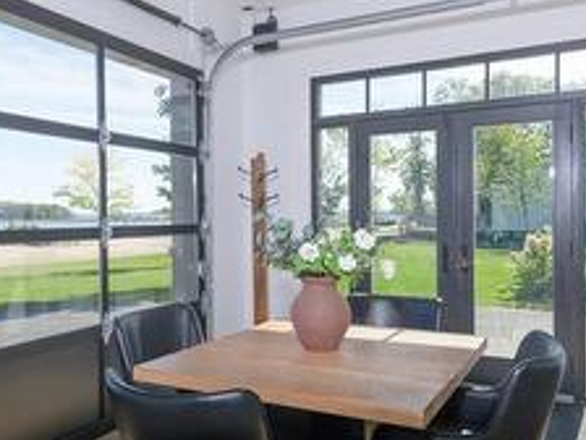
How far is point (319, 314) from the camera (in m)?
2.47
